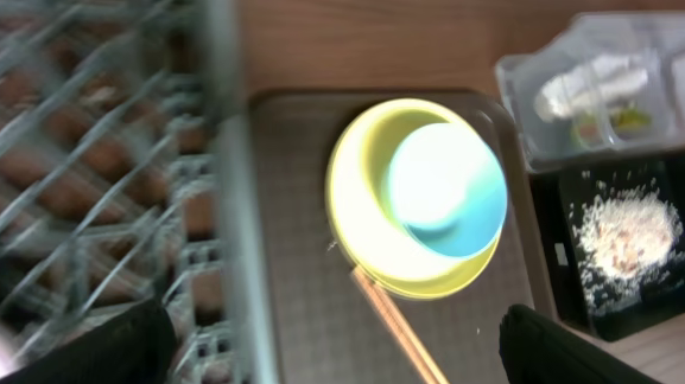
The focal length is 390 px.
Q1. So which is further, the chopstick or the black tray at 622,314?
A1. the black tray

Q2. open gripper how much for the light blue bowl?
A2. 11.9 cm

Q3. How far away does the light blue bowl sit from the point where this was shot?
A3. 39.3 cm

